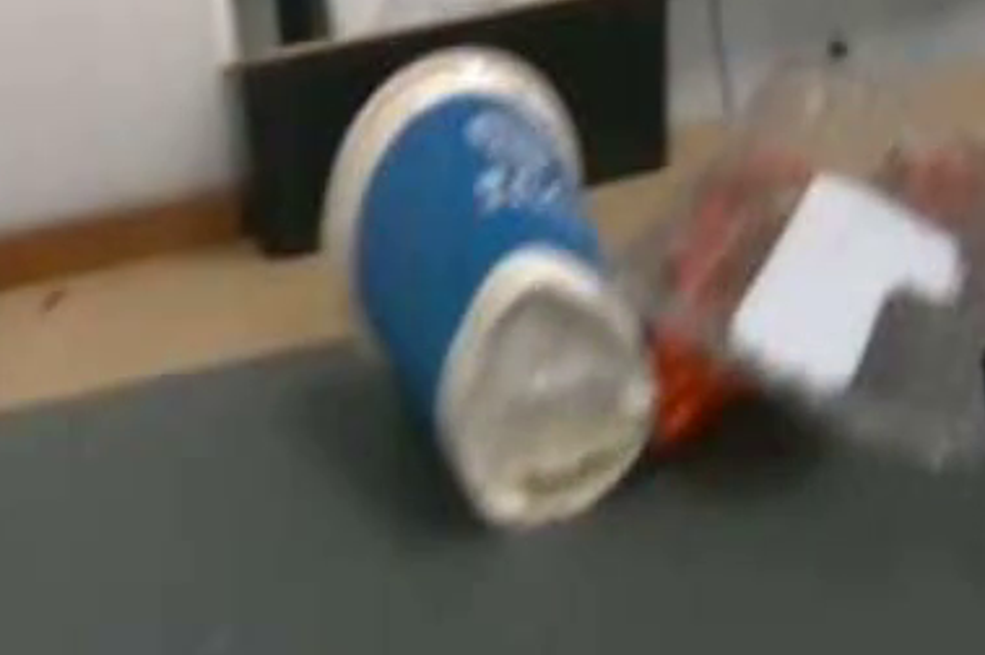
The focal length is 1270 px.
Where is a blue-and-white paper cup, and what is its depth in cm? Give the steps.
Position in the image: (456, 230)
Endpoints: (367, 329), (598, 252)
Size in pixels = √((598 - 367)² + (329 - 252)²) = 243 px
Actual size ≈ 7.3 cm
Distance from the camera = focal length · actual size / size in pixels = 1270 · 7.3 / 243 = 38.2 cm
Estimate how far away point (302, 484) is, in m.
0.391
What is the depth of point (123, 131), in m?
0.681
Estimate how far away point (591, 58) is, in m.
0.651
